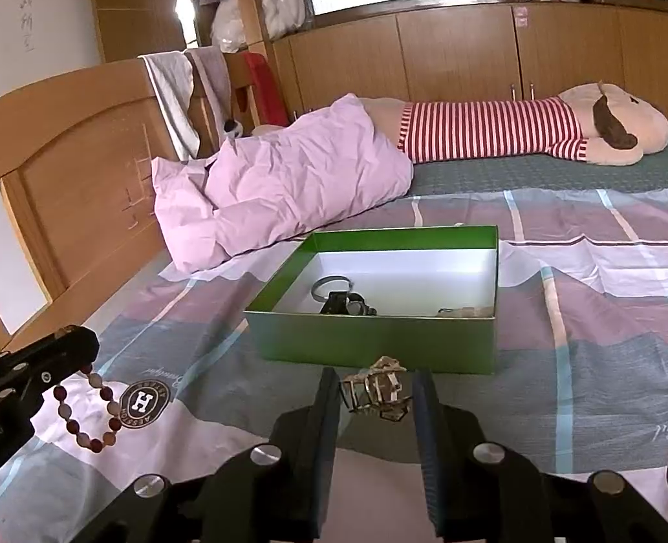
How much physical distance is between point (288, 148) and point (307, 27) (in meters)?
0.738

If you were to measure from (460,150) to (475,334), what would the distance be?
81.8 centimetres

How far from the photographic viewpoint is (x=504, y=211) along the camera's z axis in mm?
689

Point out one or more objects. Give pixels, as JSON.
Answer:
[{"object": "gold bracelet", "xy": [376, 386]}]

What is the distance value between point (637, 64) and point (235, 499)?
151.5 cm

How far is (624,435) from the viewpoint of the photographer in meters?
0.250

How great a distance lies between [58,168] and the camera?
56.2cm

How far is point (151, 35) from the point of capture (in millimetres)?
2062

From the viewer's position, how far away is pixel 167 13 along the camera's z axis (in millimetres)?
2164

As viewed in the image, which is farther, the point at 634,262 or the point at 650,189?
the point at 650,189

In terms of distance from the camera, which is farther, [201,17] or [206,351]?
[201,17]

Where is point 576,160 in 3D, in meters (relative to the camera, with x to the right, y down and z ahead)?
(0.628, -0.298, 0.875)

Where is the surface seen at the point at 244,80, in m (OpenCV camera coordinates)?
(-0.297, -0.605, 1.147)

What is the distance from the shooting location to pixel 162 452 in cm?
36.2

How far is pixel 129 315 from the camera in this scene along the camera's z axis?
653 mm

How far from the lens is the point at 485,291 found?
1.600 ft

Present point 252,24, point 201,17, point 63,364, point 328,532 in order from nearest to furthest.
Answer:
1. point 63,364
2. point 328,532
3. point 252,24
4. point 201,17

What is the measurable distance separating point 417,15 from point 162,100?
2.749ft
